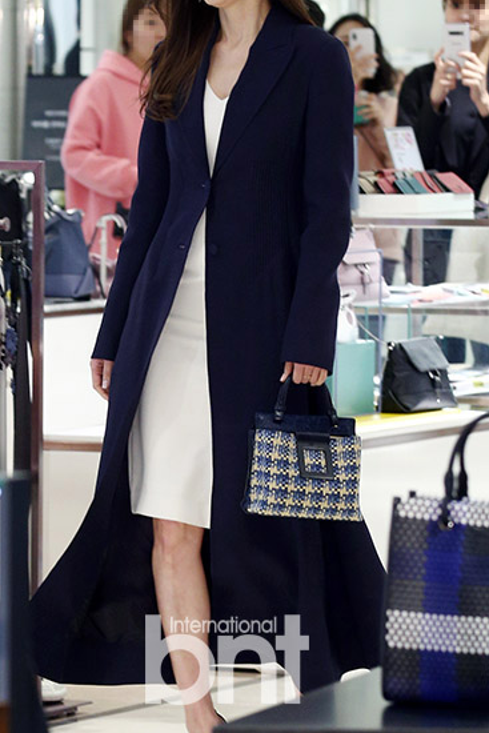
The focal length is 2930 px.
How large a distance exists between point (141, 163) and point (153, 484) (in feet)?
2.17

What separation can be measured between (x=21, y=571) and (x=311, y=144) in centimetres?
282

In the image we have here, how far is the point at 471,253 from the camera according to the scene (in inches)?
323

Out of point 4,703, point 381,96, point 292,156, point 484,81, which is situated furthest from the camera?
point 381,96

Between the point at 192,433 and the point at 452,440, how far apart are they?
2.29m

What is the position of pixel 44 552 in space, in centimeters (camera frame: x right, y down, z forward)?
(-49, 46, 726)

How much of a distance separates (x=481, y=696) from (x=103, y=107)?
8224mm

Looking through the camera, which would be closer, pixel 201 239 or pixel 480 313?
pixel 201 239

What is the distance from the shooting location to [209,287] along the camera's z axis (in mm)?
5624

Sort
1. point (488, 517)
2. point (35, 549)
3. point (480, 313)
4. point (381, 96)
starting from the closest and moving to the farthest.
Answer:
point (488, 517), point (35, 549), point (480, 313), point (381, 96)

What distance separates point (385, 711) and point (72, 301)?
684 centimetres

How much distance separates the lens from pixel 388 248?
8.04 m

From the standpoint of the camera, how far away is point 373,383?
26.1 ft

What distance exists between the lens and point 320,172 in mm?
5531

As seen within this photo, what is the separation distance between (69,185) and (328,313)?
6665mm

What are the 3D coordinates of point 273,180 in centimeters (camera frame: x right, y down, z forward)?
(6, -36, 562)

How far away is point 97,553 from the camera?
5.87 m

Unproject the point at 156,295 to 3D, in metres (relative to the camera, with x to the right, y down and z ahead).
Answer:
(-0.17, -0.14, 5.65)

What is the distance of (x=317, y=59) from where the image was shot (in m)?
5.64

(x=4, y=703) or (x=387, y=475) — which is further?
(x=387, y=475)

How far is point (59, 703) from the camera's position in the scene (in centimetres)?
706

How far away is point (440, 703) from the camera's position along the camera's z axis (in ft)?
12.1
